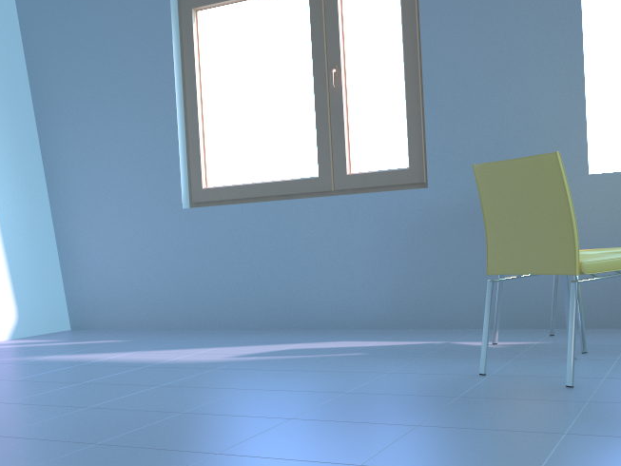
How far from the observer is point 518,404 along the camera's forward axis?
7.62ft

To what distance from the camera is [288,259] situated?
4637 mm

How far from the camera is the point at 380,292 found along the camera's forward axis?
4.41m

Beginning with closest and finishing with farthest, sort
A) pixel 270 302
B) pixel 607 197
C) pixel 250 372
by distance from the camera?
pixel 250 372 → pixel 607 197 → pixel 270 302

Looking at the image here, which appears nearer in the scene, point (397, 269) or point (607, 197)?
point (607, 197)

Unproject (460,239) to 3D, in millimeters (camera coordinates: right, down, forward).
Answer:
(741, 33, 4237)

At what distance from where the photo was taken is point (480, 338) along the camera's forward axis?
384cm

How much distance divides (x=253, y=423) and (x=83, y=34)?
3677 millimetres

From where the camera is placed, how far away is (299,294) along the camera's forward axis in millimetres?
4612

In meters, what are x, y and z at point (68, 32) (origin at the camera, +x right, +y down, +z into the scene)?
(-1.51, -1.25, 5.26)

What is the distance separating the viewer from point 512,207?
2717mm

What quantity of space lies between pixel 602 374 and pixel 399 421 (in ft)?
2.98

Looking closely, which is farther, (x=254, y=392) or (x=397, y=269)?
(x=397, y=269)

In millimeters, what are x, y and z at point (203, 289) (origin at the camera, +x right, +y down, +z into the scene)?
(-626, 329, 4871)

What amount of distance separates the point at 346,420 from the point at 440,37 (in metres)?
2.58

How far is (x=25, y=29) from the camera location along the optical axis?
5.41 m

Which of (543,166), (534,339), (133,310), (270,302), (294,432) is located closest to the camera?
(294,432)

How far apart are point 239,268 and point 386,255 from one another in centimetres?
88

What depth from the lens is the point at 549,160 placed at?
2.57m

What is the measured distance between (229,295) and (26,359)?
1.31 m

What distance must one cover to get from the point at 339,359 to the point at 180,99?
2.23m

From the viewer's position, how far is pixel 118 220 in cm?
512

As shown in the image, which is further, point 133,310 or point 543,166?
point 133,310
